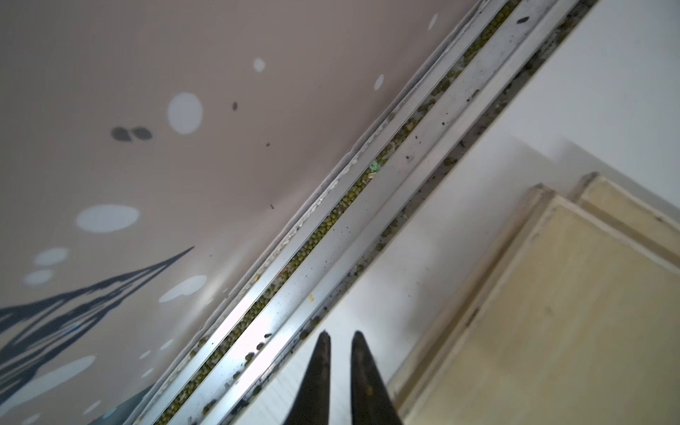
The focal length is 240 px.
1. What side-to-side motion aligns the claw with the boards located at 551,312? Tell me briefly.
About 88 mm to the right, I think.
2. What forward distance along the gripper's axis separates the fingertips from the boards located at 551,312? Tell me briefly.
The boards located at 551,312 are 7 mm ahead.
